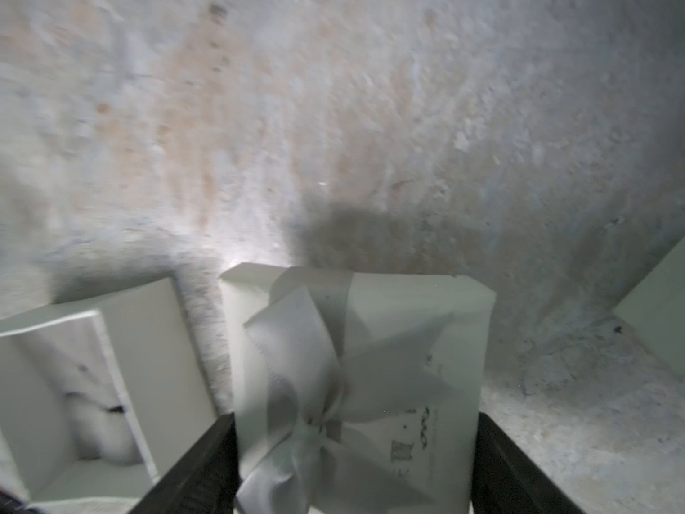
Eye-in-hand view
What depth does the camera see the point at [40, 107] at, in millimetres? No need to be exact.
123
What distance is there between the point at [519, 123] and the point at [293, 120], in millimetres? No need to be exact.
73
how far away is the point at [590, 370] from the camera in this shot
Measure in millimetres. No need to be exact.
106
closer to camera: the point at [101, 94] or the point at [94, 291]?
point at [101, 94]
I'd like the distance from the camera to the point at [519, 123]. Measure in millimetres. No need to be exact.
94
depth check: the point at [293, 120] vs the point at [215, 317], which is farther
point at [215, 317]
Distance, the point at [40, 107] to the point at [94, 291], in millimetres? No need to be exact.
72
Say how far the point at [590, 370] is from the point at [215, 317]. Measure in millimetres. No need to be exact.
145
